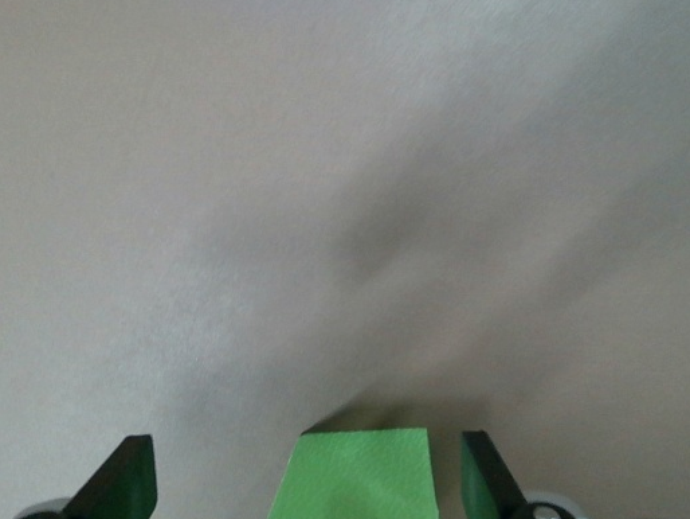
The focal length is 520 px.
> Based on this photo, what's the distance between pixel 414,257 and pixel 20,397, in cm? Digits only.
20.7
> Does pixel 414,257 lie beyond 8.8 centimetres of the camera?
yes
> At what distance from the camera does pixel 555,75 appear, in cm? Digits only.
19.2
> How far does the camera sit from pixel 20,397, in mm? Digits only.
258
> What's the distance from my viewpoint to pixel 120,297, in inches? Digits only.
9.3
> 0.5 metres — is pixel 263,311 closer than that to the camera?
yes
